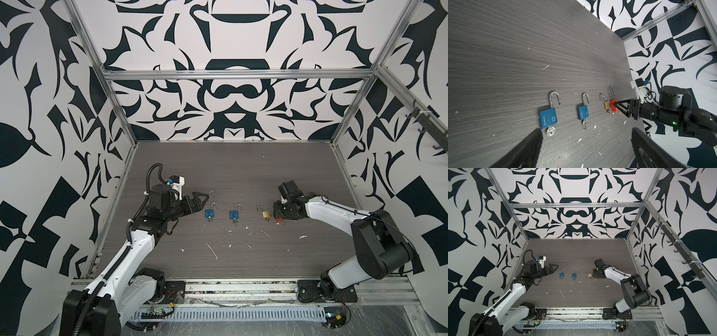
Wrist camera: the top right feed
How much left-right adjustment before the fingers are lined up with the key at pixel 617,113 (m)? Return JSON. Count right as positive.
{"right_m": 0.158}
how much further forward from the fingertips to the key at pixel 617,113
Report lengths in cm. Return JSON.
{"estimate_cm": 27.4}
